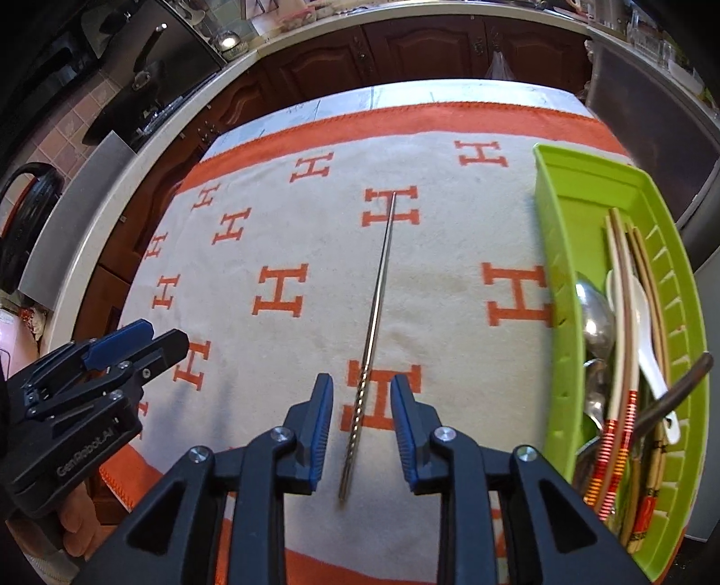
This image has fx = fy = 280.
1. Can you tell how far point 222,320 is from the camera, in mm? Roughly is fine. Just the number.
218
2. Can you tell how far point 504,406 is from the camera, in mm? Roughly is fine. Just the number.
135
3. Can you tell how far point 235,405 is from the camera, in mm? Roughly is fine. Just the number.
184
4. Can you tell how far point 204,402 is from the camera, in mm? Roughly is fine. Just the number.
192
5. Can you tell how far point 263,191 is from the camera, in mm? Roughly is fine. Just the number.
275
6. Can you tell how far point 388,509 is from the camera, in mm? Roughly is fine. Just the number.
130
